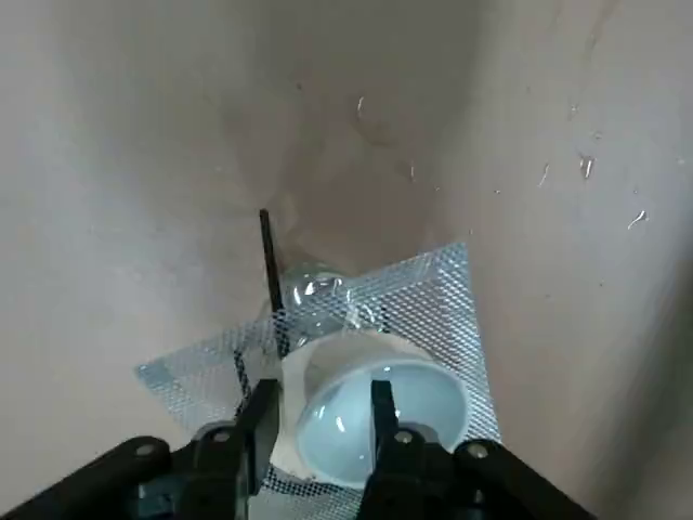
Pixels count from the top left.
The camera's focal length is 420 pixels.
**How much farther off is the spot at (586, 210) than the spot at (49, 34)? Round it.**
~10 cm

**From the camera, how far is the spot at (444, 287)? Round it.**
~16 cm

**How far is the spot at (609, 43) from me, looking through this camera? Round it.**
~26 cm

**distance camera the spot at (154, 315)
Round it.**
~28 cm

